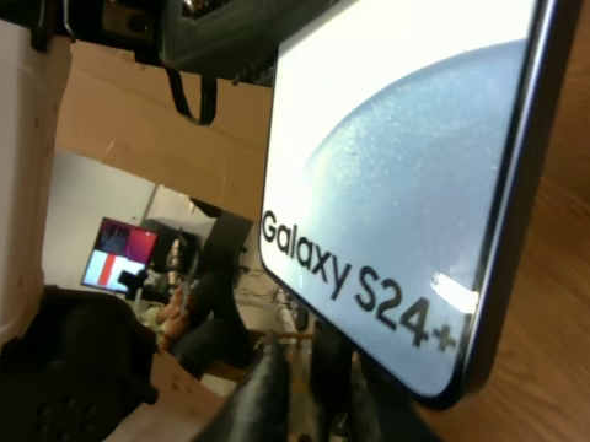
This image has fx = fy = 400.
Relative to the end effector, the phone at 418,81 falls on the right.
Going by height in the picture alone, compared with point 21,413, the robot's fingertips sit higher.
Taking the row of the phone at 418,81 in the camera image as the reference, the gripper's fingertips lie below it.
